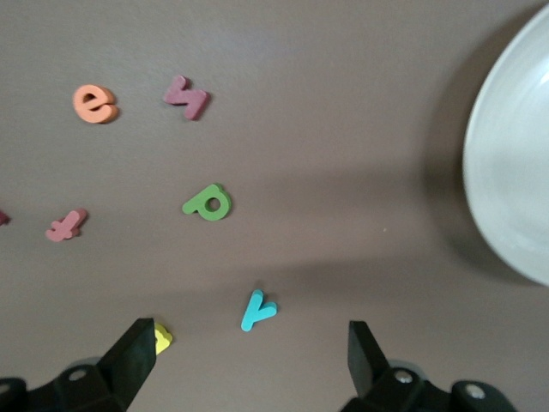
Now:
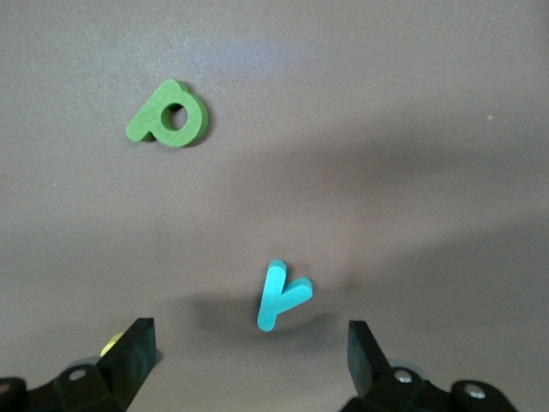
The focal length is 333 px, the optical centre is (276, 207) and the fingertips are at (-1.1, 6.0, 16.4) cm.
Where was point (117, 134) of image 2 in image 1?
[175, 206]
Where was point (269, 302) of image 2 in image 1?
[250, 314]
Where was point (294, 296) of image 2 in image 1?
[266, 312]
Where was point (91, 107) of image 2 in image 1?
[162, 192]
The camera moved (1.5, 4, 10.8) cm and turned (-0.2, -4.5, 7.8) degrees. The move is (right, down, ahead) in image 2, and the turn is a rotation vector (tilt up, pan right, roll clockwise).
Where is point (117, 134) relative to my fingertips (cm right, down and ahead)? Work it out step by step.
In image 1: (175, 206)
Lens distortion: small
Without the rotation = (175, 206) rotated by (0.2, 4.5, -7.8) degrees = (204, 217)
Shift in x = 204 - 117 = 87 px
Pixels from centre = 204 - 276 = -72 px
Depth = (focal length * move right - pixels from centre * move ahead) / shift = (333 * 1.5 - (-72) * 10.8) / 87 = (499.5 - (-777.6)) / 87 = 1277.1 / 87 = 14.7 cm
Right of the camera = (x - centre x) * depth / focal length = (117 - 276) * 14.7 / 333 = -7.0 cm
Down from the camera = (y - centre y) * depth / focal length = (134 - 207) * 14.7 / 333 = -3.2 cm
From the fingertips = (right, down, depth) - fingertips = (-7.0, -3.2, 14.7) - (-1.1, 6.0, 16.4) = (-5.9, -9.2, -1.7) cm
If I closed now, would that point be between the fingertips? no
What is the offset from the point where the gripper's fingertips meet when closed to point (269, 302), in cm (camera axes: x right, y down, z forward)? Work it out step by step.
In image 1: (250, 314)
Lens distortion: small
Without the rotation = (250, 314) rotated by (0.2, 4.5, -7.8) degrees = (291, 313)
Shift in x = 291 - 269 = 22 px
Pixels from centre = 291 - 276 = 15 px
Depth = (focal length * move right - pixels from centre * move ahead) / shift = (333 * 1.5 - 15 * 10.8) / 22 = (499.5 - 162) / 22 = 337.5 / 22 = 15.3 cm
Right of the camera = (x - centre x) * depth / focal length = (269 - 276) * 15.3 / 333 = -0.3 cm
Down from the camera = (y - centre y) * depth / focal length = (302 - 207) * 15.3 / 333 = 4.4 cm
From the fingertips = (right, down, depth) - fingertips = (-0.3, 4.4, 15.3) - (-1.1, 6.0, 16.4) = (0.8, -1.6, -1.1) cm
If I closed now, would that point be between the fingertips? maybe
